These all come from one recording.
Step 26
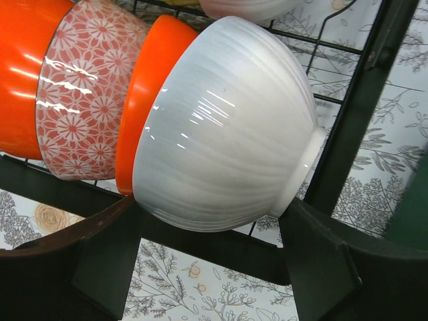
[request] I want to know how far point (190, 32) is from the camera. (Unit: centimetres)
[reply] I'd say 13.8 centimeters.
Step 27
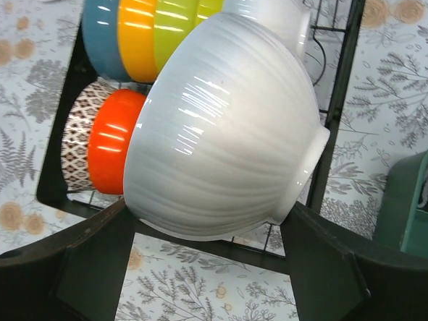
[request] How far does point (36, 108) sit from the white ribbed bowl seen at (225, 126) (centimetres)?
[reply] About 39.0 centimeters apart.
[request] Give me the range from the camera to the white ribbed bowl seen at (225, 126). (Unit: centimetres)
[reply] It's roughly 10.1 centimeters from the lens.
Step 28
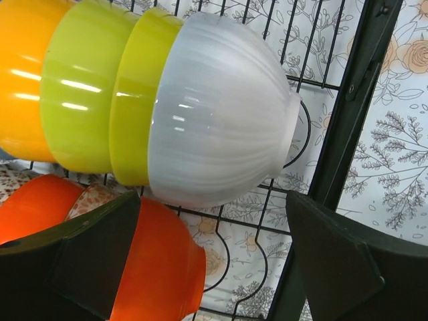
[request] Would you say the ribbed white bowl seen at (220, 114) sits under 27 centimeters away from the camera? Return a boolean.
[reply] True
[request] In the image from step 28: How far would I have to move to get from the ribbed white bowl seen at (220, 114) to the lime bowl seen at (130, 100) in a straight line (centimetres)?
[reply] Looks like 4.3 centimeters.
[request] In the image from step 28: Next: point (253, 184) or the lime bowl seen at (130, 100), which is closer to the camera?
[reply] It looks like the lime bowl seen at (130, 100) is nearer.
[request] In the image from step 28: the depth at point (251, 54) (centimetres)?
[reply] Somewhere near 12.1 centimeters.
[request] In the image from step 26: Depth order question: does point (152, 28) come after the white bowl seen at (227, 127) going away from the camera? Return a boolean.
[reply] True
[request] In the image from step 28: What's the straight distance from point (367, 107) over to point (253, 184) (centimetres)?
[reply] About 8.7 centimeters apart.
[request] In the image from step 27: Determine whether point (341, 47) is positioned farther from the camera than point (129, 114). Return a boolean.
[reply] True
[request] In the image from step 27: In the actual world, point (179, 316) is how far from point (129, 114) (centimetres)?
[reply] About 24.5 centimeters.
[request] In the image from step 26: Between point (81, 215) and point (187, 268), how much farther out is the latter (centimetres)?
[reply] Roughly 7.8 centimeters.
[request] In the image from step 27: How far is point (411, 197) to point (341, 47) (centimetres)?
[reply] About 17.0 centimeters, straight-line.
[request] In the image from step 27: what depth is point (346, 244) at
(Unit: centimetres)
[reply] I'd estimate 8.3 centimeters.
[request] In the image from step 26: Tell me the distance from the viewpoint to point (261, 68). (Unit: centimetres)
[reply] Around 10.4 centimeters.
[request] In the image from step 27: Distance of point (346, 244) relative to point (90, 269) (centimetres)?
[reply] The distance is about 7.9 centimeters.
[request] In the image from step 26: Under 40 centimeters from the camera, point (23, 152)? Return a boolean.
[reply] True
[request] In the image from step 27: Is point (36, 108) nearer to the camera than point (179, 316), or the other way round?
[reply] Point (179, 316) is nearer the lens.
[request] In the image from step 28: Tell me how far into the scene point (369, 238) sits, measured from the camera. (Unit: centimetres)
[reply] Depth: 8.1 centimeters.
